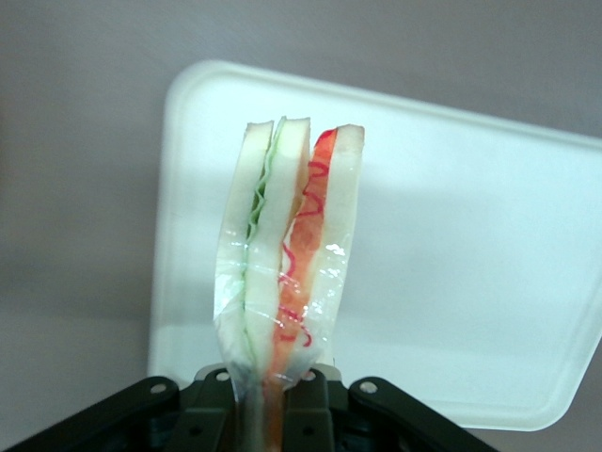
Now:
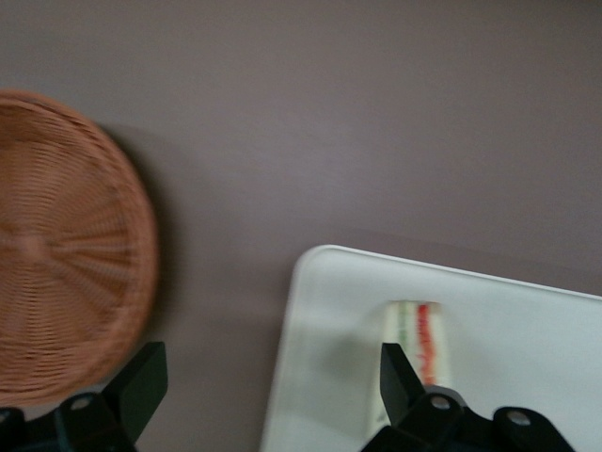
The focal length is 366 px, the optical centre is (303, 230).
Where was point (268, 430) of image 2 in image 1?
[153, 333]
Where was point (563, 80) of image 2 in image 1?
out of view
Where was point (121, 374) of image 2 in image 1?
on the gripper
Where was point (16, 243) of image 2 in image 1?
out of view
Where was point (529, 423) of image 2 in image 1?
on the gripper
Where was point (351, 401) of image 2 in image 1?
hidden
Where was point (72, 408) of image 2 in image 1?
on the gripper
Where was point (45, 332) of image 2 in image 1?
out of view
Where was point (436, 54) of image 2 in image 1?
out of view
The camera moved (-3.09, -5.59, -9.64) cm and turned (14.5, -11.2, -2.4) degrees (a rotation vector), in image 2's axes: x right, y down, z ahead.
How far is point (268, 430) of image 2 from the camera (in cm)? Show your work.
Match in image 1: (153, 333)
Lens distortion: small
Corrected for the turn = (153, 333) rotated by (-14.5, 11.2, 2.4) degrees = (214, 427)
Parallax in x = 214 - 268 = -54 px
Pixels from centre = 214 - 303 = -89 px
Depth = (focal length * move right - pixels from centre * move ahead) / parallax = (366 * (-3.09) - (-89) * (-9.64)) / (-54) = (-1130.94 - 857.96) / (-54) = -1988.9 / (-54) = 36.8 cm
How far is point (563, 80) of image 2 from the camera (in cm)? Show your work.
Match in image 1: out of view, so can't triangulate
Depth by eye ~ 32.7 cm
